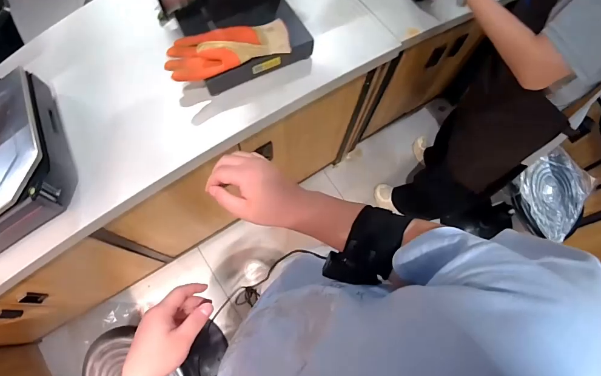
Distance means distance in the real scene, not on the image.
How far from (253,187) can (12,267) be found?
651 mm

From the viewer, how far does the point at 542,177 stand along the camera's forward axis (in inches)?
40.92

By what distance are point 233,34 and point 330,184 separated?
3.134 ft

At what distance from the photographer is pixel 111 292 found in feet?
4.35

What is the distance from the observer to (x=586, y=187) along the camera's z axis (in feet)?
3.30

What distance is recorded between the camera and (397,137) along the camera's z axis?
1638 mm

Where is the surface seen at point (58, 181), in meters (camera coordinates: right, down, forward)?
(-0.473, -0.013, 0.623)

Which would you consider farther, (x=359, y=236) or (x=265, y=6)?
(x=265, y=6)

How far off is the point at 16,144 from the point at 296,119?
2.102 feet

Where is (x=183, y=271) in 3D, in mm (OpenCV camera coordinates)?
(-461, 330, 1400)

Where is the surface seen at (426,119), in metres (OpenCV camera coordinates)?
(0.584, -0.313, 1.645)

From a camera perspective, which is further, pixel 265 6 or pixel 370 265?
pixel 265 6

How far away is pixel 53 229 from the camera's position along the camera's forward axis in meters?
0.67

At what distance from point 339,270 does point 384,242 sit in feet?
0.28

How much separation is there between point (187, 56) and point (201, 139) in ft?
0.56

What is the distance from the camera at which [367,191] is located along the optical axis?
1572mm

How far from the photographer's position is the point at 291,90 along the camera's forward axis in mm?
787

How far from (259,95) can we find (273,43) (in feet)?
0.38

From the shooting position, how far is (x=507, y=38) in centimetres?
49.6

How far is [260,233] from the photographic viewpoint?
5.059ft
